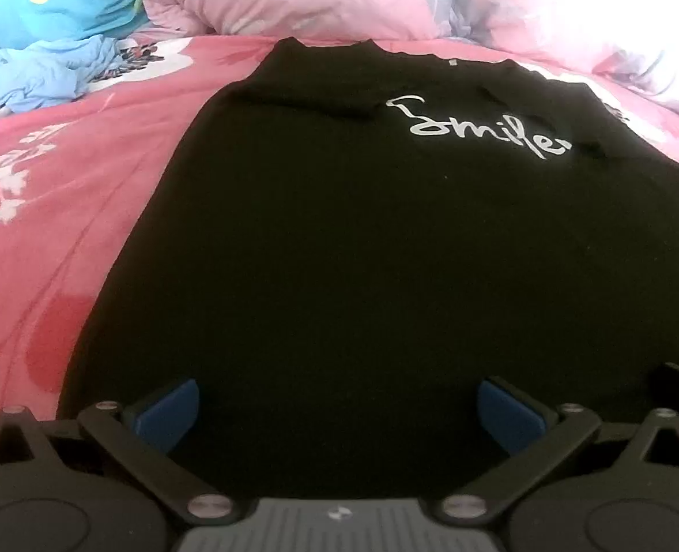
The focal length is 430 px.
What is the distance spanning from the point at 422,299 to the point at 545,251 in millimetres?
86

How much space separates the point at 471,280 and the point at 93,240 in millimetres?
191

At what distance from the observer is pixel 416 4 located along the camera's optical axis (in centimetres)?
51.1

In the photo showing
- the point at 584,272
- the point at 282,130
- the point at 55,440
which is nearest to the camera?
the point at 55,440

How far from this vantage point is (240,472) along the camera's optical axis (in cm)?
12.6

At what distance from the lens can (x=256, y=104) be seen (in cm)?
32.5

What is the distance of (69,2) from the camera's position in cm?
41.9

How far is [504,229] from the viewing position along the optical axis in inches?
8.97

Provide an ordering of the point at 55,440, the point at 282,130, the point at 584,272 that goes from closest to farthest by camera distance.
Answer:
the point at 55,440 → the point at 584,272 → the point at 282,130

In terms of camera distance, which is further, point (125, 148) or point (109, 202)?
point (125, 148)

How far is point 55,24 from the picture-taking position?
0.43 metres

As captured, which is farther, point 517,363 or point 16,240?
point 16,240

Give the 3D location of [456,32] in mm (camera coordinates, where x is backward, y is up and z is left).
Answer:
(-601, 394, -189)

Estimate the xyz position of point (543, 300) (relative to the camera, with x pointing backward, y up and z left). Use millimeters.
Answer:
(-188, -11, -97)

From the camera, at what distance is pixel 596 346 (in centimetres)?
16.9

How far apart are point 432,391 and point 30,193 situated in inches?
10.18

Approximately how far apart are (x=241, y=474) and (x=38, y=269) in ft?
0.48

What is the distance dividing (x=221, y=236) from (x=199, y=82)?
0.879 ft

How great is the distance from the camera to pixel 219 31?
1.706 feet

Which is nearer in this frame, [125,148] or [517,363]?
[517,363]

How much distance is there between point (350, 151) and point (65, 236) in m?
0.18

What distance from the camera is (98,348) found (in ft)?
0.50

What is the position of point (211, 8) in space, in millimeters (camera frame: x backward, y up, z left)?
(-478, 359, 170)
